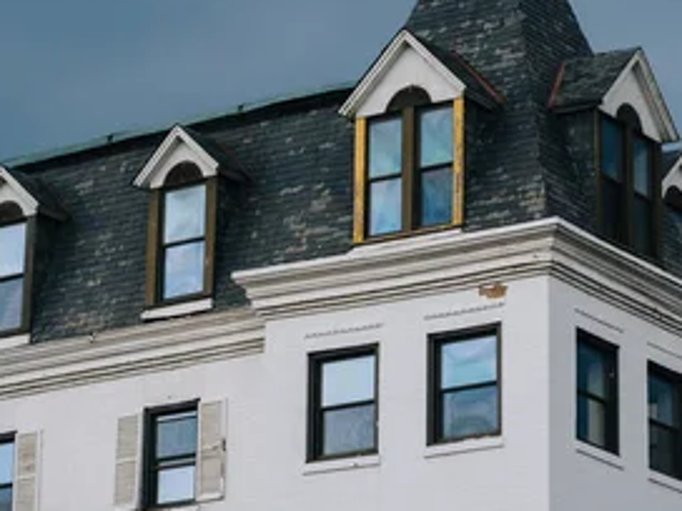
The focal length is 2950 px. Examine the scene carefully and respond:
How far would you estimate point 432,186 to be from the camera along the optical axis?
47010mm

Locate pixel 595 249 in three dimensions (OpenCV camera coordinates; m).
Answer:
(3.97, -0.10, 45.95)

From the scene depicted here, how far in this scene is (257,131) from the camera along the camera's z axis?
51.6 metres

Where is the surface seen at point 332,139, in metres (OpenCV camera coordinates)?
(-0.15, -1.98, 50.12)

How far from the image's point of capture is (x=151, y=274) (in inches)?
1973

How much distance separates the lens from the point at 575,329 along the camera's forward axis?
4592 cm

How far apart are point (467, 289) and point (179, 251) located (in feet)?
20.9

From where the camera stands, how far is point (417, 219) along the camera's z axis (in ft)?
154

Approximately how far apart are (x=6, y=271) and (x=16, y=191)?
1425mm

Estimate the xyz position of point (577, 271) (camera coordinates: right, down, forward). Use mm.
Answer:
(3686, 255, 45813)

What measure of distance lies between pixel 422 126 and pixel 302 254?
2988mm

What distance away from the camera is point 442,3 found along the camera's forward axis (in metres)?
50.5

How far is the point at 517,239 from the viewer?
45.4 m

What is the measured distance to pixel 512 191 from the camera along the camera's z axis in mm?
46351

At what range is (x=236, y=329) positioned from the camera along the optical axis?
160ft

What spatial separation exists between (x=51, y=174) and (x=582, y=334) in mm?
12306

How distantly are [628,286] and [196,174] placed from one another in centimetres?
799

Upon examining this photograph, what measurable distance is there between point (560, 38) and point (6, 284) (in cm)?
1072
